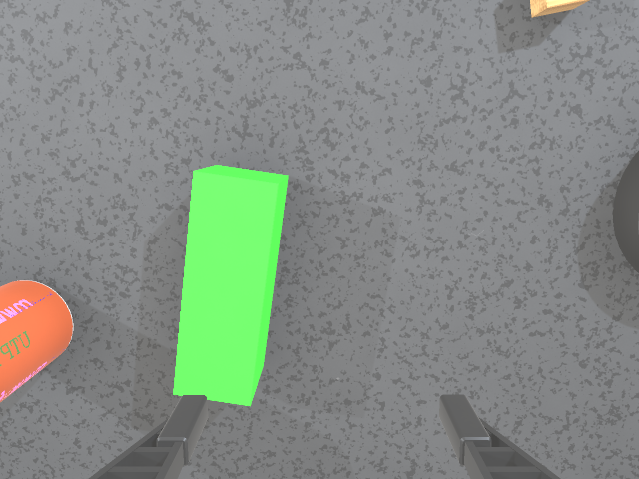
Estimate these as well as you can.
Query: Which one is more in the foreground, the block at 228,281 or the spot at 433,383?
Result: block at 228,281
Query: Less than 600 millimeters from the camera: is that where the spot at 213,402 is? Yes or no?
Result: Yes.
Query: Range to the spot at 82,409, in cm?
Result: 31.7
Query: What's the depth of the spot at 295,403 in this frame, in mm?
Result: 311
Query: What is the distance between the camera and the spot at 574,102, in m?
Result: 0.268
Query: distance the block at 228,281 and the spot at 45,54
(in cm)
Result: 16.3
